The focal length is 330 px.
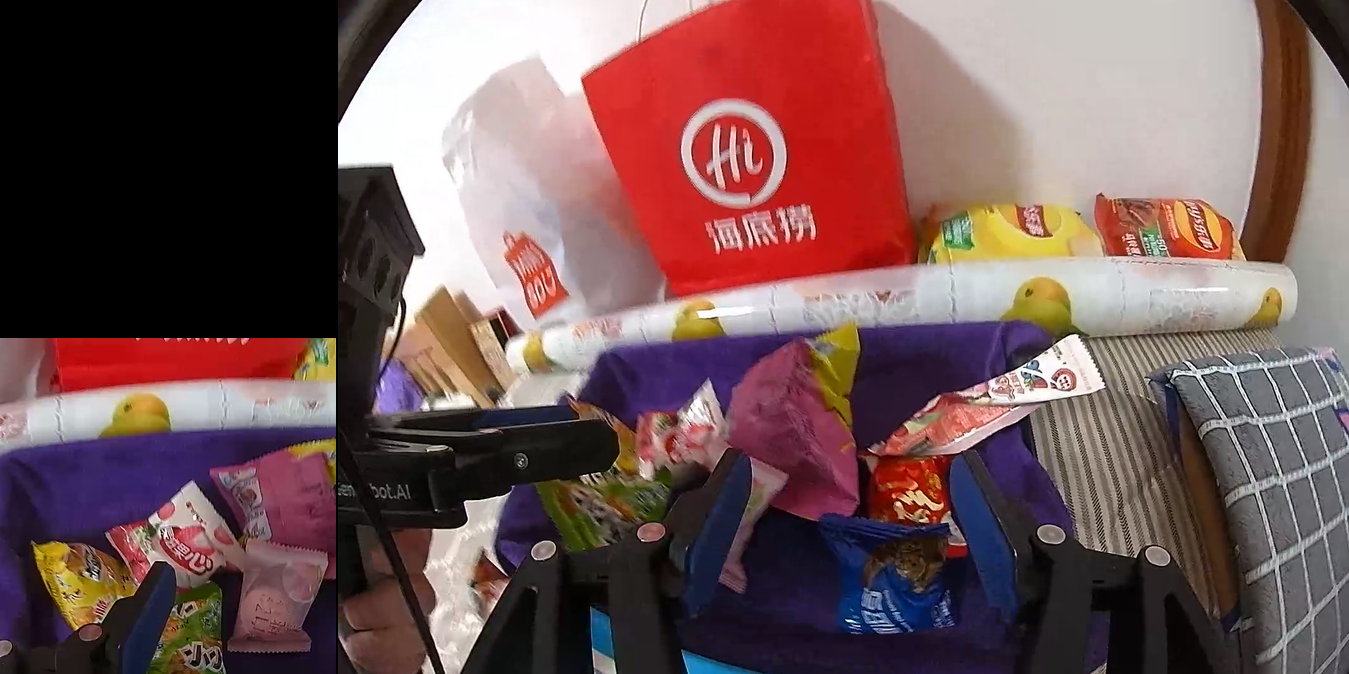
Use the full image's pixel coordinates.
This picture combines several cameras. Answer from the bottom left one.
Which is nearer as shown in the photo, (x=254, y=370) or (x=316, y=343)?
(x=254, y=370)

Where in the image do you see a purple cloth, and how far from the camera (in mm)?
(100, 482), 238 mm

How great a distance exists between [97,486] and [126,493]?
2.3cm

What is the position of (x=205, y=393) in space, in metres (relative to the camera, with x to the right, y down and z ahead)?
(0.025, -0.083, 0.230)

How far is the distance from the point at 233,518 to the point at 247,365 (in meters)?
0.14

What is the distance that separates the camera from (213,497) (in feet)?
0.81

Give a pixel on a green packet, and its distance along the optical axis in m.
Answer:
[195, 652], 0.139 m

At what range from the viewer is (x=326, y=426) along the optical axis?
25.7 centimetres

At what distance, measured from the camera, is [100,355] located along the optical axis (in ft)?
0.79

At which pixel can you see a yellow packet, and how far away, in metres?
(78, 583), 0.160 metres

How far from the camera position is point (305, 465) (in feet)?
0.61

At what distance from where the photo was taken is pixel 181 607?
0.17 metres

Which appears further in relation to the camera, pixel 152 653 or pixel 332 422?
pixel 332 422

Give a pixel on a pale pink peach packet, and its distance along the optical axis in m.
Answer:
(277, 598), 0.185 m

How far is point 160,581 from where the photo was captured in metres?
0.11

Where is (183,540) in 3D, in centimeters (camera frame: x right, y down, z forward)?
(1.0, 2.2, 21.1)

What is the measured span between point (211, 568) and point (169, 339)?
175 mm

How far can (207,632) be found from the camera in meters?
0.16

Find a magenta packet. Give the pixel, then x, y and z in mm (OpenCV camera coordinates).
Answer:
[295, 508], at (77, 2, 185)

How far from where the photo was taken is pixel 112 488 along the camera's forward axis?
0.787ft

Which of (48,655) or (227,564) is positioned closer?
(48,655)

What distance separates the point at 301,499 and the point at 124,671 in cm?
15.1
